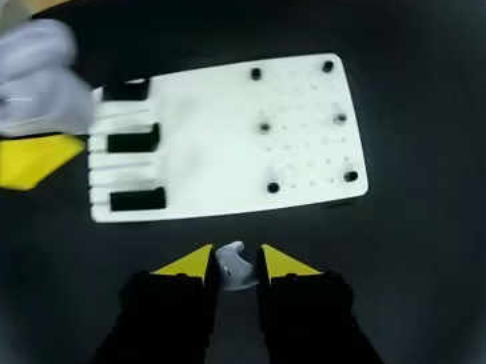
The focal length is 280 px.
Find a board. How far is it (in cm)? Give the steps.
Pixel: (228, 136)
Edge pixels: (212, 67), (232, 214)
Size in pixels = √((232 − 212)² + (214 − 67)²) = 148 px
Actual size ≈ 15.8 cm
Distance from the camera = focal length × actual size / size in pixels = 280 × 15.8 / 148 = 29.9 cm
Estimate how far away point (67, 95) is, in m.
0.088
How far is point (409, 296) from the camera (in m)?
0.252
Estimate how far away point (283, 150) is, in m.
0.283
